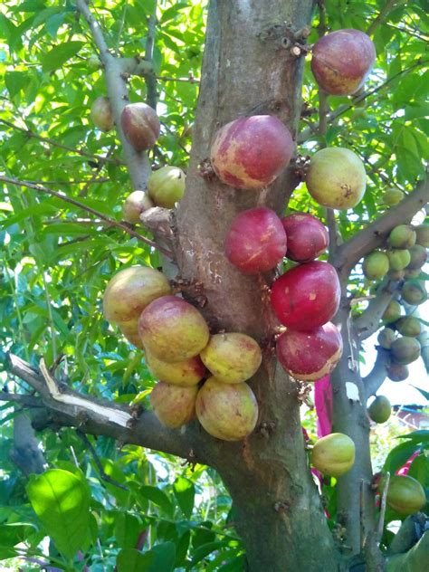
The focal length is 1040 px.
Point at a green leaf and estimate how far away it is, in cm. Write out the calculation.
Location: (61, 508)
Edges: (48, 471), (76, 551)
Size in pixels = sqrt((76 - 48)^2 + (551 - 471)^2) = 85 px
Physical size ≈ 6.4 cm
Depth = focal length * physical size / size in pixels = 1040 * 6.4 / 85 = 78.3 cm
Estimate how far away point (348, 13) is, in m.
1.18
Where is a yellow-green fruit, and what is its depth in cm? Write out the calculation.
Location: (133, 293)
Edges: (104, 314), (160, 272)
Size in pixels = sqrt((160 - 104)^2 + (314 - 272)^2) = 70 px
Physical size ≈ 5.5 cm
Depth = focal length * physical size / size in pixels = 1040 * 5.5 / 70 = 81.7 cm
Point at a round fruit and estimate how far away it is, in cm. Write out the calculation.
Location: (252, 151)
Edges: (214, 169), (290, 133)
Size in pixels = sqrt((290 - 214)^2 + (169 - 133)^2) = 84 px
Physical size ≈ 6.0 cm
Depth = focal length * physical size / size in pixels = 1040 * 6.0 / 84 = 74.3 cm
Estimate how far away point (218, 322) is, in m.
0.80
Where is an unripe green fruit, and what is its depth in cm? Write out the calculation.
Location: (333, 454)
Edges: (315, 467), (352, 442)
Size in pixels = sqrt((352 - 315)^2 + (467 - 442)^2) = 45 px
Physical size ≈ 4.0 cm
Depth = focal length * physical size / size in pixels = 1040 * 4.0 / 45 = 92.4 cm
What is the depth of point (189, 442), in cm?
87.0
